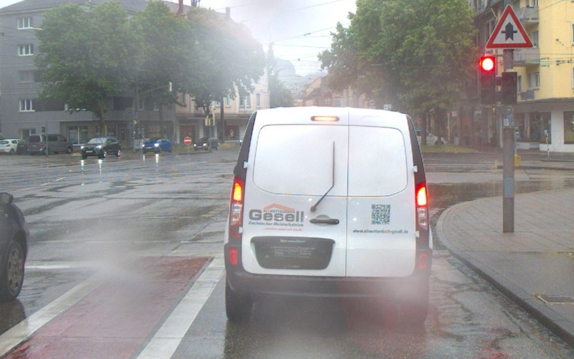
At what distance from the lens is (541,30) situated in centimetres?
1160

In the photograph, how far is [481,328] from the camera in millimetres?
6741

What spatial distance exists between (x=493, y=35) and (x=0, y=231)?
9.51m

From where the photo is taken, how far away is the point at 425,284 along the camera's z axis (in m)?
6.82

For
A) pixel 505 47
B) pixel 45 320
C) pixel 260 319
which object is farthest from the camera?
pixel 505 47

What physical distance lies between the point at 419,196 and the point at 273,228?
47.3 inches

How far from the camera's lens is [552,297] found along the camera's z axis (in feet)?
26.2

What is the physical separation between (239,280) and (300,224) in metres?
0.65

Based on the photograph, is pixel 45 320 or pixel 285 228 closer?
pixel 285 228

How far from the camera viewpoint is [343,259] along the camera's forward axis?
6.84 metres

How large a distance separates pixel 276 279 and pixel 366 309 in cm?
81

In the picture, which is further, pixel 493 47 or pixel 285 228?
pixel 493 47

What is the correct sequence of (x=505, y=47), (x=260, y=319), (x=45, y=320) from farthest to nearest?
1. (x=505, y=47)
2. (x=45, y=320)
3. (x=260, y=319)

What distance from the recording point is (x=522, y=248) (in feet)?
40.6

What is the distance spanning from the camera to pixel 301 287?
266 inches

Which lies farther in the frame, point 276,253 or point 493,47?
point 493,47

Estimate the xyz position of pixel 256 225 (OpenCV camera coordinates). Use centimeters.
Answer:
(-24, 35, 691)

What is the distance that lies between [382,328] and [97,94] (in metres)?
75.3

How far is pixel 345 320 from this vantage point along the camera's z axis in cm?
676

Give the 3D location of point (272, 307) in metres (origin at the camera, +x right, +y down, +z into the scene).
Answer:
(-0.11, 0.97, 6.82)

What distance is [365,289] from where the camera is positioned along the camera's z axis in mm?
6845

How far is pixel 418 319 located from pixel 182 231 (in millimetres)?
1993

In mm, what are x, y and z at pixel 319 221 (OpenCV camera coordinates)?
(263, 320, 6831)
